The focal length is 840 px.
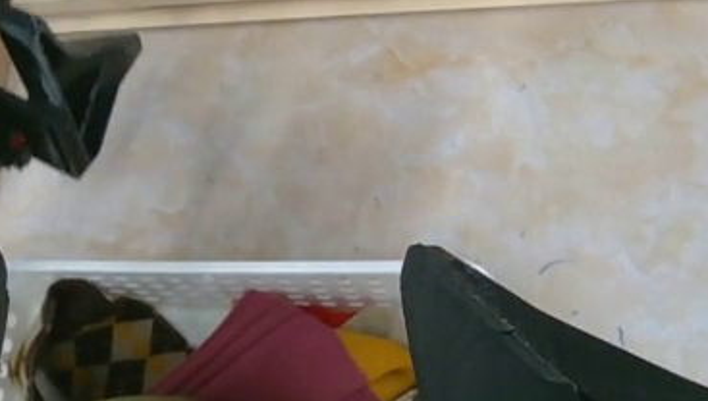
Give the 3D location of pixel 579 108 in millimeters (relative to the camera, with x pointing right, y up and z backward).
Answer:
(128, 54, -505)

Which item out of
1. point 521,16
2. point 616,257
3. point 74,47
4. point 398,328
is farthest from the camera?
point 521,16

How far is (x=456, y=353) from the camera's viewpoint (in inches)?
4.84

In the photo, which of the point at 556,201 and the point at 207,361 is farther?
the point at 556,201

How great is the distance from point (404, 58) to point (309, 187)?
4.01 inches

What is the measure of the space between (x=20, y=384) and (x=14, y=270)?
0.074 m

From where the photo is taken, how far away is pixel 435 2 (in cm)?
52.9

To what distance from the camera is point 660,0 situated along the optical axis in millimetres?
519

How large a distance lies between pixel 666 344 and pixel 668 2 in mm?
201

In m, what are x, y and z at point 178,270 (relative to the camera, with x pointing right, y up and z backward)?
(-0.090, -0.036, -0.420)

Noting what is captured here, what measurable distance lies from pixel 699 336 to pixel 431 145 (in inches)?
6.77

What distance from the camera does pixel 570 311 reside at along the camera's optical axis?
471 millimetres

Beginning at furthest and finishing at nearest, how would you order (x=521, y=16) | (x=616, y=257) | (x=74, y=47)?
(x=521, y=16)
(x=616, y=257)
(x=74, y=47)

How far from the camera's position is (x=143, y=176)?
0.531m

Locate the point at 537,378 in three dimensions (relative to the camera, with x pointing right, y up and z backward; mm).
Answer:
(19, -19, -94)

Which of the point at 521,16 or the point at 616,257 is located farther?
the point at 521,16

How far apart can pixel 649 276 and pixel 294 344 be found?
193mm

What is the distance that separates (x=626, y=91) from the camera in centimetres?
50.4

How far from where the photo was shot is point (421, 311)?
0.463 ft

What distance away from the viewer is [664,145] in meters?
0.492

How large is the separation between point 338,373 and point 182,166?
187 mm

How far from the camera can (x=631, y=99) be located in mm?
503

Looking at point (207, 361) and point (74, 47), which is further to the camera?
point (207, 361)
